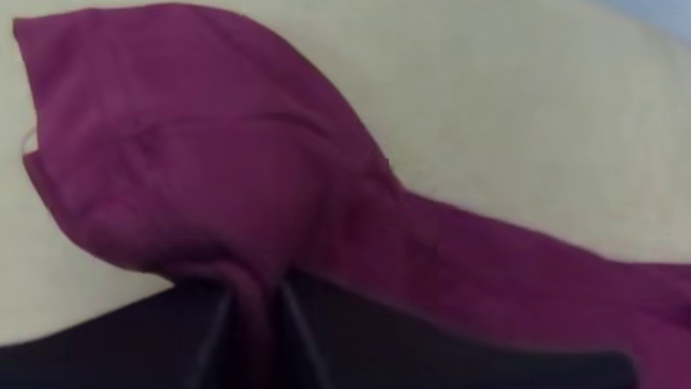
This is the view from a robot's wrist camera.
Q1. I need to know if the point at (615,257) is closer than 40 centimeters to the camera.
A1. Yes

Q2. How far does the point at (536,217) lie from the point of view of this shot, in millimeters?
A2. 268 millimeters

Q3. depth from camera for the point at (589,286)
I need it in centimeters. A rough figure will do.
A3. 26 centimeters

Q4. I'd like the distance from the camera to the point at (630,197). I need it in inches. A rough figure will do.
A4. 12 inches

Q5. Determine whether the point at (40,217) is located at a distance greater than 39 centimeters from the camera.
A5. No

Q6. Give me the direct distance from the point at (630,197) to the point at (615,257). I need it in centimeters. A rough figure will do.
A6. 4 centimeters

